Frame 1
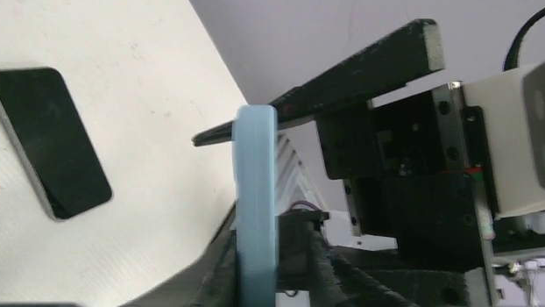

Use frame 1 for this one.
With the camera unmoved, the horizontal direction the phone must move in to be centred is right.
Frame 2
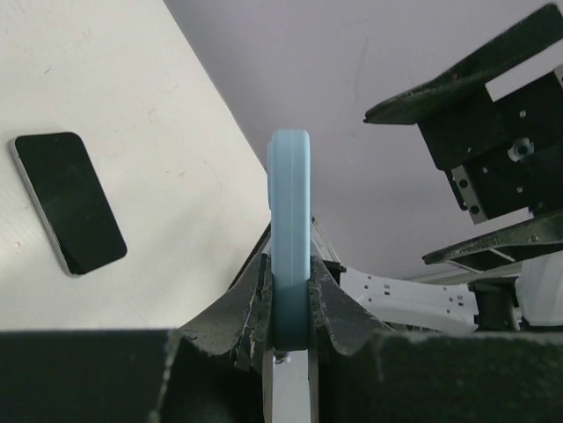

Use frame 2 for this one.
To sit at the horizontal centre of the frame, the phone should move right.
